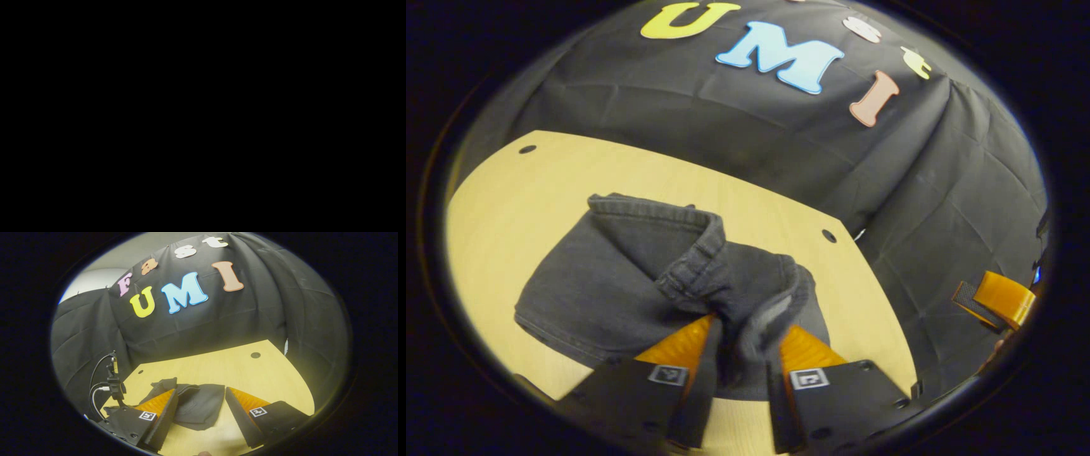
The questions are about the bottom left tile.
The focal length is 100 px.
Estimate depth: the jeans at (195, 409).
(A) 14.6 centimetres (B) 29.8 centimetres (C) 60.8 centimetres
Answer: (B) 29.8 centimetres
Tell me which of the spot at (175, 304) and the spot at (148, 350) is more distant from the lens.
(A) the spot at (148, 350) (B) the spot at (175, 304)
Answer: (A) the spot at (148, 350)
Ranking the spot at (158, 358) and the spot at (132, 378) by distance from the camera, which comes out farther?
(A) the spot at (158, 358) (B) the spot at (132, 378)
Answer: (A) the spot at (158, 358)
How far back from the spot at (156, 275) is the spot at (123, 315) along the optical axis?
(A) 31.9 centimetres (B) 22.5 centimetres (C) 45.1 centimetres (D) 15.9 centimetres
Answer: (B) 22.5 centimetres
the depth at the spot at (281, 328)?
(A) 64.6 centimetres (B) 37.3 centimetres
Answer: (A) 64.6 centimetres
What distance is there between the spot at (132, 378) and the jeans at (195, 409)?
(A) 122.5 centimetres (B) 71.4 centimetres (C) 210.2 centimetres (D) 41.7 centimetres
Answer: (B) 71.4 centimetres
